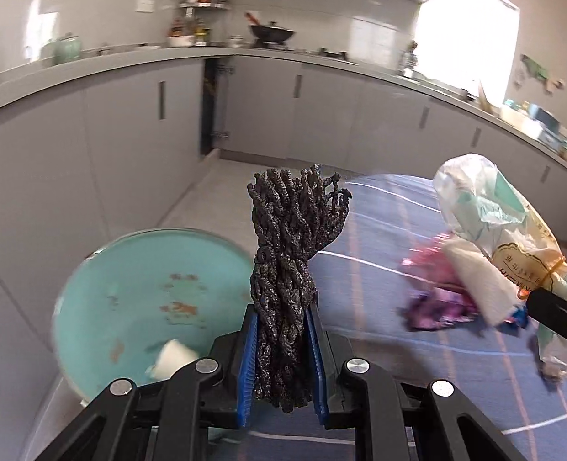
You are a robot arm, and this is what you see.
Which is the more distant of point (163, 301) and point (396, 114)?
Point (396, 114)
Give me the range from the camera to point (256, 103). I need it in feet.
5.4 feet
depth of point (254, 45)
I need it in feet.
5.3 feet
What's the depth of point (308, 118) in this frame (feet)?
5.5 feet
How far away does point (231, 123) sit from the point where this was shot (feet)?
5.7 feet
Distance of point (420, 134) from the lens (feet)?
5.3 feet
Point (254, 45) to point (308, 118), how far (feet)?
2.2 feet
